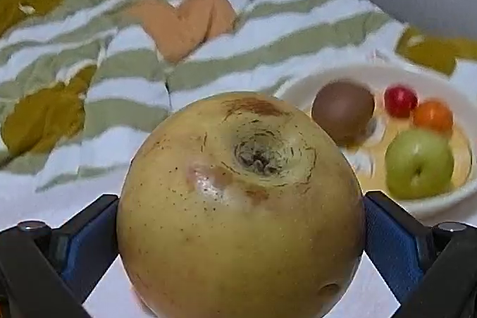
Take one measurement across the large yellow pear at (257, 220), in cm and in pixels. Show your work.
True span ≈ 6.2 cm
Opposite edges: (117, 220), (363, 220)
Span in the image = 363 − 117 = 246 px
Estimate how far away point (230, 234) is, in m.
0.112
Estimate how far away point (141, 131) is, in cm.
72.2
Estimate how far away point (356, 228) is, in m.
0.127
